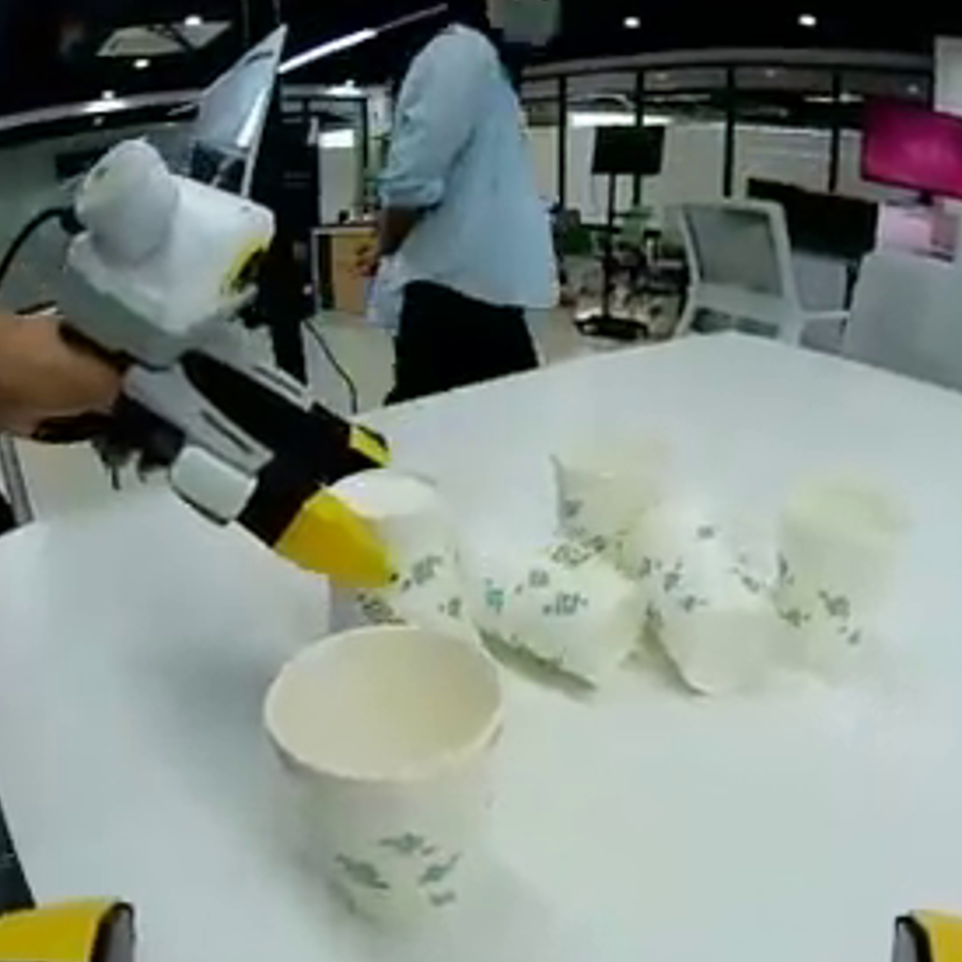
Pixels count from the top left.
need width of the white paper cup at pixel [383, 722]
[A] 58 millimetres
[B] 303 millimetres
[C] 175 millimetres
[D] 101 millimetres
A
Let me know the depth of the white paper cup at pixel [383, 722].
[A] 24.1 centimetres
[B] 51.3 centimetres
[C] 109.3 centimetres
A
